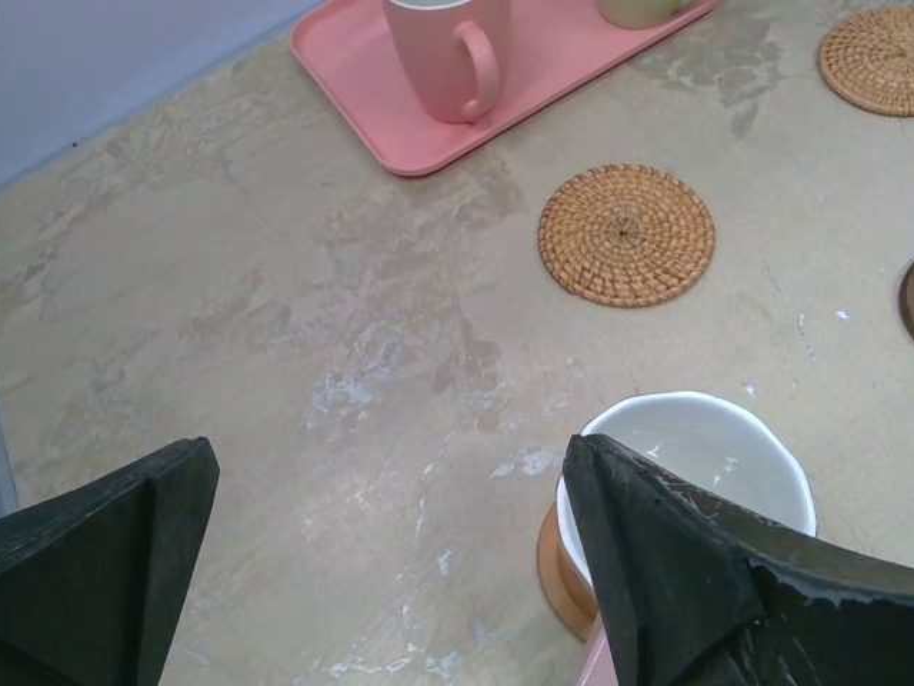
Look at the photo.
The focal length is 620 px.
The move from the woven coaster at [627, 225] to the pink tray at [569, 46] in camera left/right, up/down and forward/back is 0.018 m left, 0.153 m up and 0.078 m forward.
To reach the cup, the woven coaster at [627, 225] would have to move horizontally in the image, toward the left.
